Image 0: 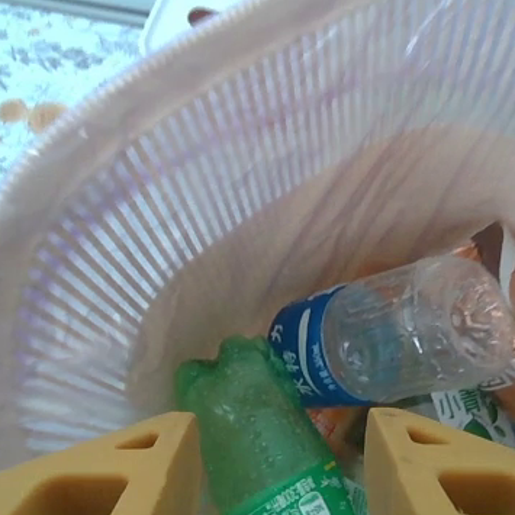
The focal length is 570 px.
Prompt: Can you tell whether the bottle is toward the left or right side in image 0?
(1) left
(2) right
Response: (2)

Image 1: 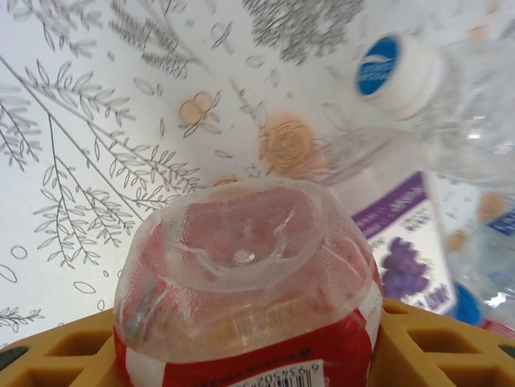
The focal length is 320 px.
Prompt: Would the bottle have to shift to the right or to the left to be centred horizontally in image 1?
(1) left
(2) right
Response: (1)

